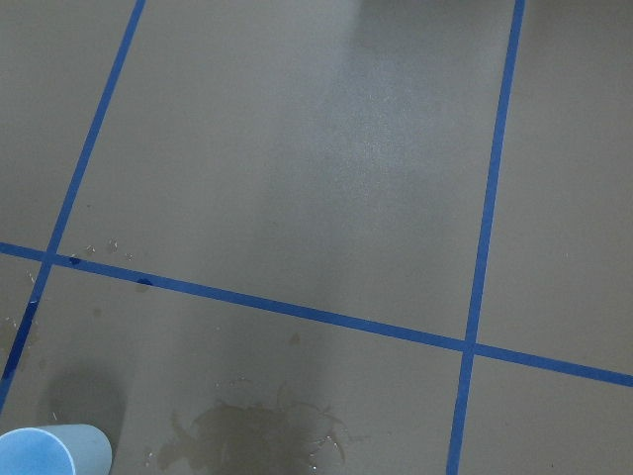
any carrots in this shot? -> No, none in view.
How far is the spot at (224, 91) from the cup @ (87, 451)? -> roughly 34.5 cm
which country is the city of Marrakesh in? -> Marrakesh is in Morocco.
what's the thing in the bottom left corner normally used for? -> Holding drinks.
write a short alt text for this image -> A light blue cup at the lower left of a grey surface with dark blue lines and a wet patch.
